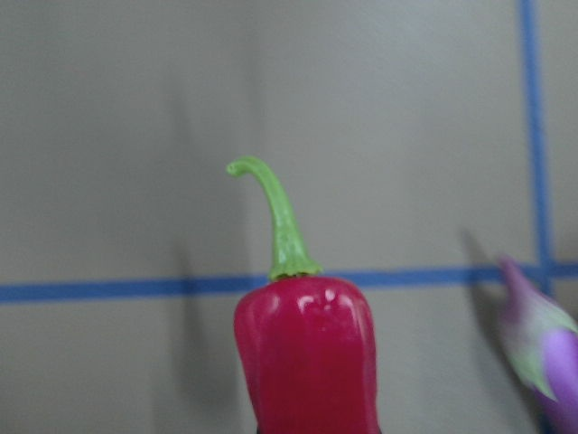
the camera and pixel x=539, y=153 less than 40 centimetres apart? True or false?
true
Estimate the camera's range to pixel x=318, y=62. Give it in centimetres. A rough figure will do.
roughly 24 centimetres
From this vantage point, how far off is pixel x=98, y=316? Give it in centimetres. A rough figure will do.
roughly 23 centimetres
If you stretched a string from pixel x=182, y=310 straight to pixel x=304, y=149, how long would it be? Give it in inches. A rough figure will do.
roughly 4 inches
